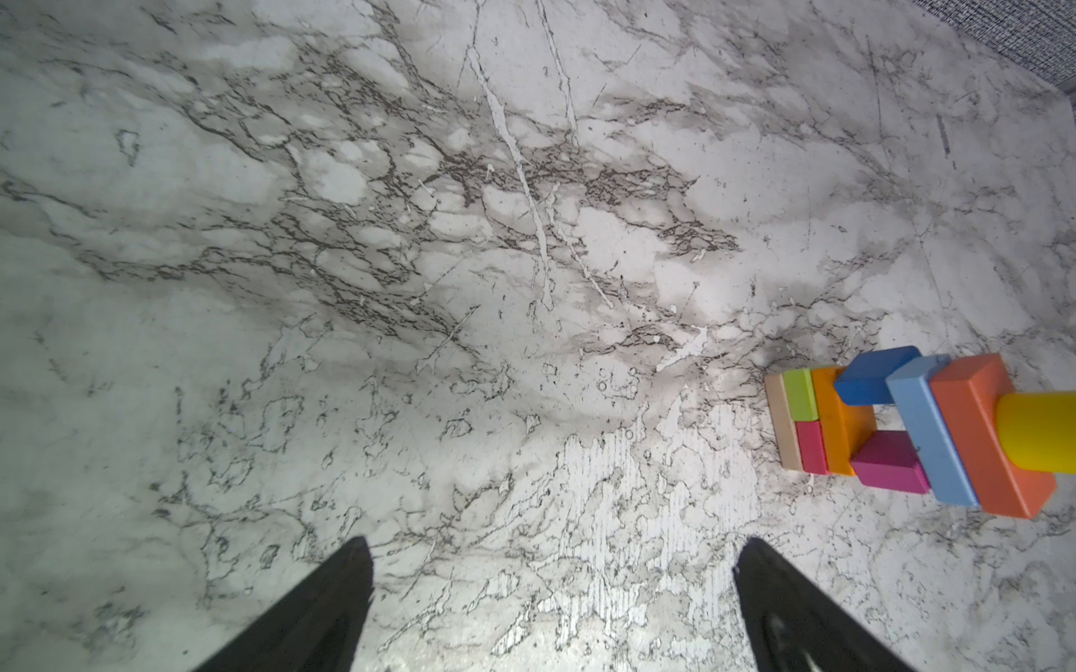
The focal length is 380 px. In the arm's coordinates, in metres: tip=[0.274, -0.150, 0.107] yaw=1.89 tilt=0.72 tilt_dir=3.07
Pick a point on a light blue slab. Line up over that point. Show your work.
Light blue slab: at (909, 381)
Where the gripper would land: (485, 492)
Offset right in the picture ≈ 0.183 m
Offset up in the picture ≈ 0.048 m
Picture right, in the arm's axes = (cos(yaw), sin(yaw)) = (cos(1.89), sin(1.89)) = (-0.314, 0.949)
Picture up, in the arm's axes = (-sin(yaw), cos(yaw)) = (-0.949, -0.314)
Move = offset right · picture right + offset up · picture up = 0.183 · (-0.314, 0.949) + 0.048 · (-0.949, -0.314) = (-0.103, 0.159) m
Goal = tip + move = (0.274, -0.150) + (-0.103, 0.159) = (0.171, 0.009) m
Length of the move = √((-0.103)² + 0.159²) = 0.189 m
Already lined up (within 0.02 m)? 0.189 ≥ 0.02, so no
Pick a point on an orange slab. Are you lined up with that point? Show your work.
Orange slab: at (849, 423)
Where the gripper would land: (485, 492)
Offset right in the picture ≈ 0.199 m
Offset up in the picture ≈ 0.030 m
Picture right, in the arm's axes = (cos(yaw), sin(yaw)) = (cos(1.89), sin(1.89)) = (-0.314, 0.949)
Picture up, in the arm's axes = (-sin(yaw), cos(yaw)) = (-0.949, -0.314)
Move = offset right · picture right + offset up · picture up = 0.199 · (-0.314, 0.949) + 0.030 · (-0.949, -0.314) = (-0.091, 0.179) m
Goal = tip + move = (0.274, -0.150) + (-0.091, 0.179) = (0.183, 0.029) m
Length of the move = √((-0.091)² + 0.179²) = 0.201 m
Lined up (within 0.02 m)? 0.201 ≥ 0.02, so no
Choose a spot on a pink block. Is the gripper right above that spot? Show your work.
Pink block: at (887, 465)
Where the gripper would land: (485, 492)
Offset right in the picture ≈ 0.196 m
Offset up in the picture ≈ 0.010 m
Picture right, in the arm's axes = (cos(yaw), sin(yaw)) = (cos(1.89), sin(1.89)) = (-0.314, 0.949)
Picture up, in the arm's axes = (-sin(yaw), cos(yaw)) = (-0.949, -0.314)
Move = offset right · picture right + offset up · picture up = 0.196 · (-0.314, 0.949) + 0.010 · (-0.949, -0.314) = (-0.071, 0.183) m
Goal = tip + move = (0.274, -0.150) + (-0.071, 0.183) = (0.203, 0.033) m
Length of the move = √((-0.071)² + 0.183²) = 0.196 m
Lined up (within 0.02 m)? 0.196 ≥ 0.02, so no
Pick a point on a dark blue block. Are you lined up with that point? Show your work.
Dark blue block: at (861, 388)
Where the gripper would land: (485, 492)
Offset right in the picture ≈ 0.193 m
Offset up in the picture ≈ 0.048 m
Picture right, in the arm's axes = (cos(yaw), sin(yaw)) = (cos(1.89), sin(1.89)) = (-0.314, 0.949)
Picture up, in the arm's axes = (-sin(yaw), cos(yaw)) = (-0.949, -0.314)
Move = offset right · picture right + offset up · picture up = 0.193 · (-0.314, 0.949) + 0.048 · (-0.949, -0.314) = (-0.106, 0.168) m
Goal = tip + move = (0.274, -0.150) + (-0.106, 0.168) = (0.168, 0.018) m
Length of the move = √((-0.106)² + 0.168²) = 0.199 m
Lined up (within 0.02 m)? 0.199 ≥ 0.02, so no
